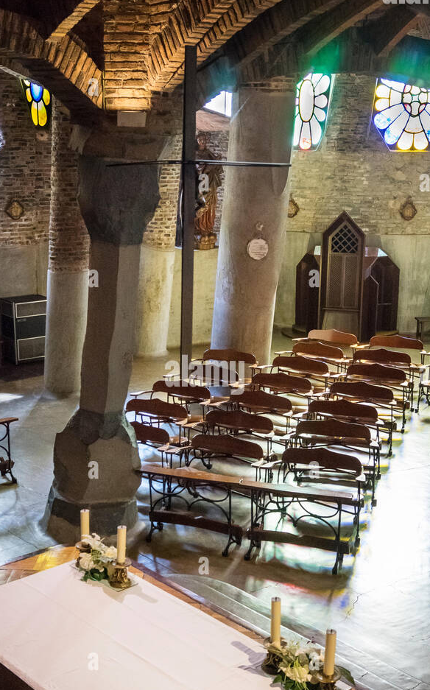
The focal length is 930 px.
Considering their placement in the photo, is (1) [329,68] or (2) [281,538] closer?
(2) [281,538]

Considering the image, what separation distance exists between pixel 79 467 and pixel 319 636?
3.30 metres

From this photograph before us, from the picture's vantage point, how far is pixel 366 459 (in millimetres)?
10766

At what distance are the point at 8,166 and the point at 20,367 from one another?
12.2 feet

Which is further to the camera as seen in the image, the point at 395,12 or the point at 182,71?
the point at 395,12

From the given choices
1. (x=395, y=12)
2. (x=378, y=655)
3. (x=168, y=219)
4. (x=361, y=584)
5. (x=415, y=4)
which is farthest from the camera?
(x=168, y=219)

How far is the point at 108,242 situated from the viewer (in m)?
9.45

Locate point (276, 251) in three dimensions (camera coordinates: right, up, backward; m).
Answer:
(0.92, 1.40, -14.15)

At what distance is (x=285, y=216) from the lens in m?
14.1

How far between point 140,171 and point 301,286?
11879mm

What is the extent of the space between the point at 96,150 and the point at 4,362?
29.3 feet

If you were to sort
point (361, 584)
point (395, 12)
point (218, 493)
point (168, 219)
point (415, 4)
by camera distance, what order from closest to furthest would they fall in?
point (415, 4)
point (361, 584)
point (218, 493)
point (395, 12)
point (168, 219)

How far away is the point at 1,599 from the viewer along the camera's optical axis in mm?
5867

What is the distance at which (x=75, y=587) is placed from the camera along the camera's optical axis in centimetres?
605

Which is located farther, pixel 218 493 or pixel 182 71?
pixel 218 493

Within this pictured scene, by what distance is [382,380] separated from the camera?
14.3 m

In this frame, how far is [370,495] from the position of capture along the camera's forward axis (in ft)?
36.9

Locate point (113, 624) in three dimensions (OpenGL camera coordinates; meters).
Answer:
(-0.61, -1.69, -5.54)

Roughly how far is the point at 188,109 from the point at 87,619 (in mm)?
4483

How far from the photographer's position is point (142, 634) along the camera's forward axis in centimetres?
542

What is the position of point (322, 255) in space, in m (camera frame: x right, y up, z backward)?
(2.22, 1.83, -19.39)

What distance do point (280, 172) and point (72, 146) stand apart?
5.14 meters

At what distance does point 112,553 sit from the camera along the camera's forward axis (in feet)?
20.4
